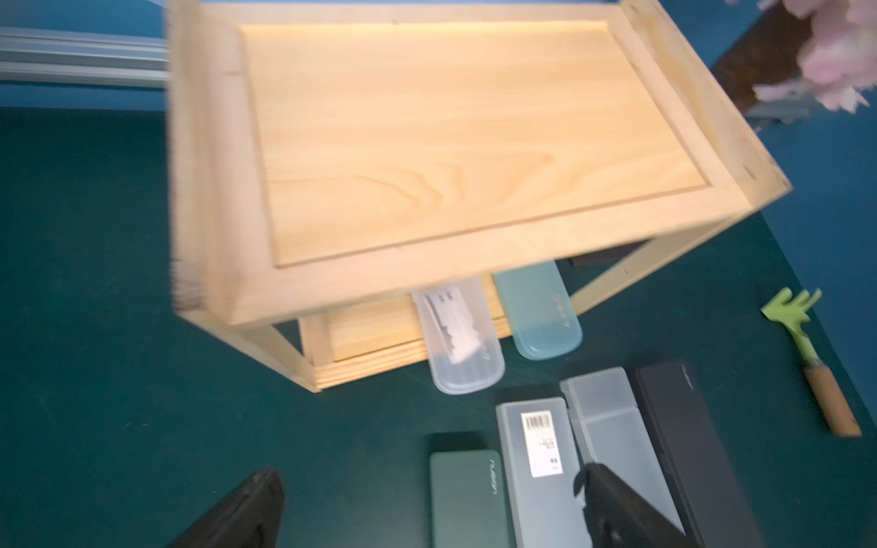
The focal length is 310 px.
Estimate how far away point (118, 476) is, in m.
0.262
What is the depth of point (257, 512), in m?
0.084
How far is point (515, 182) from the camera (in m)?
0.159
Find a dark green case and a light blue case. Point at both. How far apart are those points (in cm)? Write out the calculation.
Dark green case: at (467, 478), depth ≈ 28.7 cm
Light blue case: at (537, 305), depth ≈ 33.3 cm
Difference in the image plane ≈ 16.9 cm
Depth difference = 33.3 − 28.7 = 4.6 cm
Distance = √(difference in the image plane² + depth difference²) = √(16.9² + 4.6²) = 17.5 cm
